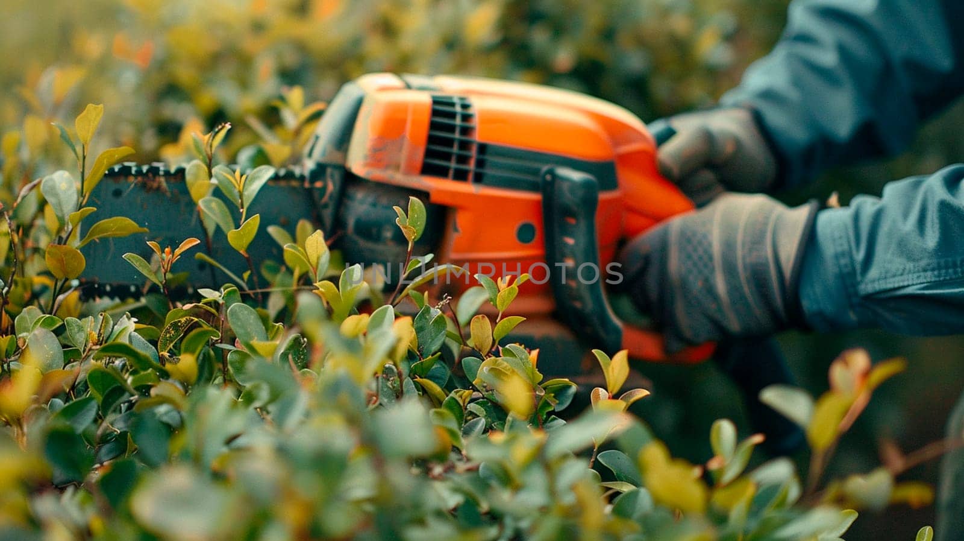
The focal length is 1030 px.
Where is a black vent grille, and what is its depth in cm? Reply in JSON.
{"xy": [450, 139], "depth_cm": 81.5}
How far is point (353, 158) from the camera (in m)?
0.80
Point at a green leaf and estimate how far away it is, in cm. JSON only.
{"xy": [585, 432], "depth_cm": 49.1}
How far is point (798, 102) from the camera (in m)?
1.01
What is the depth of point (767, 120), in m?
1.00
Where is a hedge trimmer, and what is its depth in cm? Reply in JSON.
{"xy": [472, 204], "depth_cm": 80.8}
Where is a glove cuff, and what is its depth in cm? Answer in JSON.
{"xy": [798, 264], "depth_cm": 82.6}
